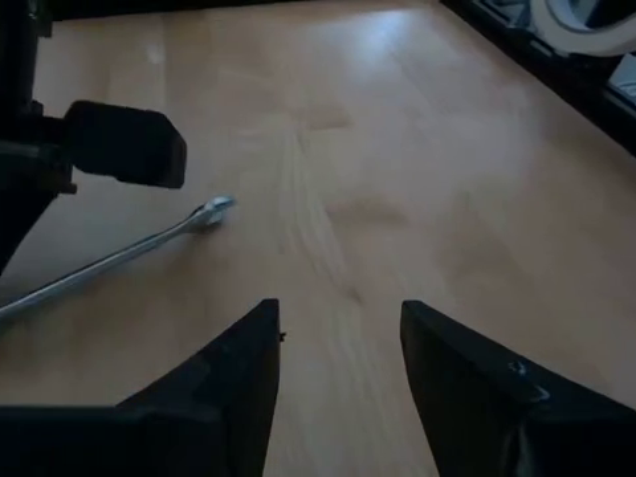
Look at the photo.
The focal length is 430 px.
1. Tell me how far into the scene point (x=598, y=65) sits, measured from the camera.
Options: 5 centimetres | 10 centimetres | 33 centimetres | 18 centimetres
33 centimetres
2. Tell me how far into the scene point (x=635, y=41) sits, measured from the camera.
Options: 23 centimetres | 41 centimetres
23 centimetres
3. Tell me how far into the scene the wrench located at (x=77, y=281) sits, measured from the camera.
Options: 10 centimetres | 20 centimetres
20 centimetres
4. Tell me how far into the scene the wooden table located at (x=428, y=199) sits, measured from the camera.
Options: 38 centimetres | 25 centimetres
25 centimetres
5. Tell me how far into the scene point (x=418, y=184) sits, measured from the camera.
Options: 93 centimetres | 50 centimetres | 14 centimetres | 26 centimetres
26 centimetres
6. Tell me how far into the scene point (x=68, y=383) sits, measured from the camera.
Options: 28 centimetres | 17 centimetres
17 centimetres
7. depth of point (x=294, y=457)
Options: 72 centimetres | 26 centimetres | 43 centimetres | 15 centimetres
15 centimetres
